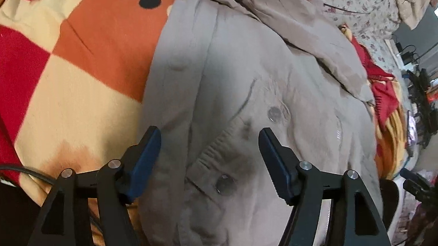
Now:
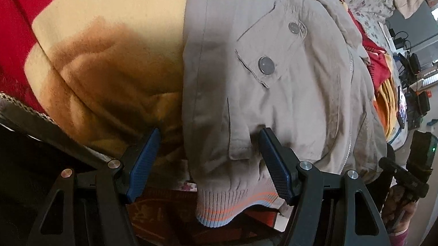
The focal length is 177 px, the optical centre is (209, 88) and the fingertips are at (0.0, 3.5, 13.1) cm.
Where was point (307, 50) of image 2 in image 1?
[289, 138]
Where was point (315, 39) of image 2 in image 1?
[299, 126]
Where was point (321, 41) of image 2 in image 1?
[305, 129]
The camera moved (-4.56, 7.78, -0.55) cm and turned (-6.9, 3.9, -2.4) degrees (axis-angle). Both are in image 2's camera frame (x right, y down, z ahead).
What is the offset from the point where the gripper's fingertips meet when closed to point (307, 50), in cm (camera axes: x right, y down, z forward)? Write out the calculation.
In image 1: (289, 138)
Lens distortion: too large to triangulate
Depth ≈ 17.7 cm
Right of the camera ≈ 11.4 cm
Down from the camera ≈ -4.3 cm
From the fingertips = (right, down, depth) - fingertips = (11.4, -4.3, 17.7) - (0.0, 3.5, 13.1) = (11.4, -7.8, 4.6) cm
Would the fingertips close on that exact spot? no
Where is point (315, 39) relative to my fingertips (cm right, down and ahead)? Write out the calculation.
In image 1: (299, 126)
Lens distortion: too large to triangulate
Depth ≈ 17.2 cm
Right of the camera ≈ 12.4 cm
Down from the camera ≈ -5.7 cm
From the fingertips = (right, down, depth) - fingertips = (12.4, -5.7, 17.2) - (0.0, 3.5, 13.1) = (12.4, -9.2, 4.1) cm
Would the fingertips close on that exact spot? no
